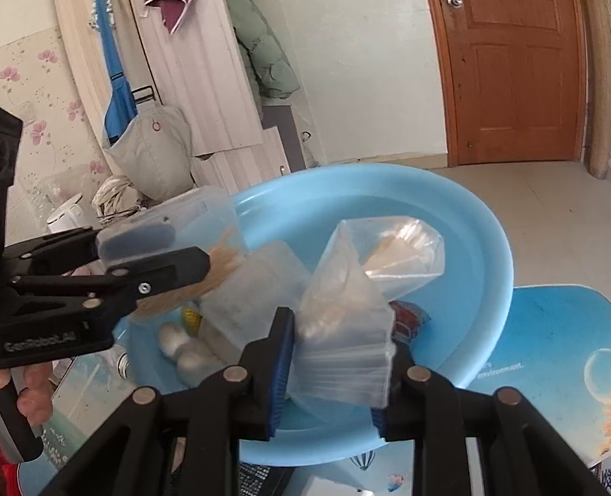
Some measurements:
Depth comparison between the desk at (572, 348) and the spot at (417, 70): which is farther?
spot at (417, 70)
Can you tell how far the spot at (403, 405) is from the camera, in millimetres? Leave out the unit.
71
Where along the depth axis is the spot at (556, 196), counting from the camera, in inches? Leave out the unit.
41
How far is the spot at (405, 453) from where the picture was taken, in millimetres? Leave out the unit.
150
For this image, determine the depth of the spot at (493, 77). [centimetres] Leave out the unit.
109
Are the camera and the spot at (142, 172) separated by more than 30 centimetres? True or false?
True
